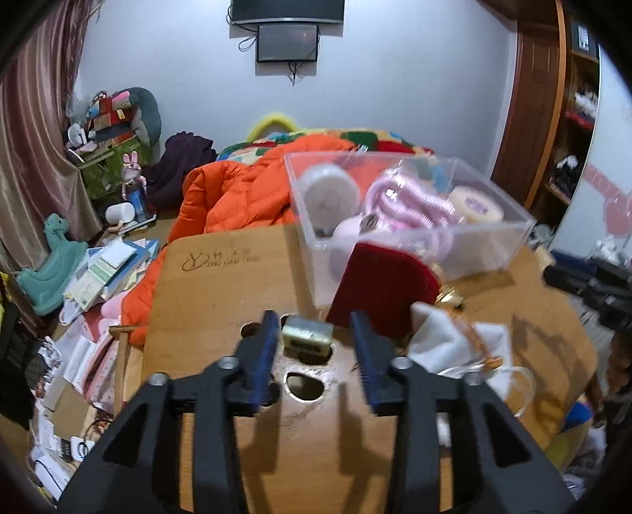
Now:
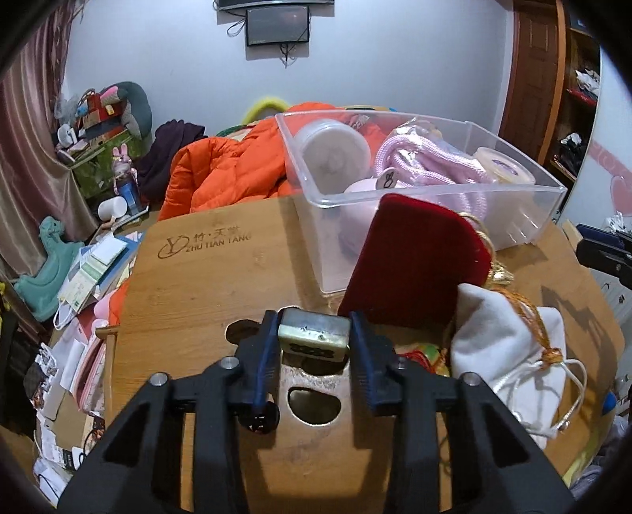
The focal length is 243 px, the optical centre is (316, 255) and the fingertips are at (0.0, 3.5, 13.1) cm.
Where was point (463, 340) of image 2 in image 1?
[415, 343]
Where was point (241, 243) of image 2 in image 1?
[252, 263]
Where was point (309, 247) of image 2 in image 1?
[307, 269]
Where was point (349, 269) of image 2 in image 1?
[334, 290]
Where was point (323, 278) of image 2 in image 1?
[315, 295]
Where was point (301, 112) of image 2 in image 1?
[304, 154]
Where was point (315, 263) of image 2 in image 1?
[310, 282]
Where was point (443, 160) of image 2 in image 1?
[420, 201]
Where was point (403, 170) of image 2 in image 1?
[387, 207]
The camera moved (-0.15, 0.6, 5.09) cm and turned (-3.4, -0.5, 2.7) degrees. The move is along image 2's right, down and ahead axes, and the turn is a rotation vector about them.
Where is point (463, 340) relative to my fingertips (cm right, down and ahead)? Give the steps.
Match in image 1: (415, 343)
Lens distortion: too large to triangulate
Estimated depth ≈ 9.9 cm
Right of the camera ≈ 7.3 cm
Down from the camera ≈ 4.2 cm
From the fingertips = (right, down, depth) - fingertips = (7.3, 4.2, 9.9) - (0.0, 3.5, 13.1) = (7.3, 0.7, -3.2) cm
Between the fingers? no
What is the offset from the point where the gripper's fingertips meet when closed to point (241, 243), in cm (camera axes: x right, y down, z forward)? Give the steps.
Match in image 1: (252, 263)
Lens distortion: too large to triangulate
Estimated depth ≈ 18.7 cm
Right of the camera ≈ -6.0 cm
Down from the camera ≈ -1.0 cm
From the fingertips = (right, down, depth) - fingertips = (-6.0, -1.0, 18.7) - (0.0, 3.5, 13.1) = (-6.0, -4.5, 5.6) cm
Between the fingers? no
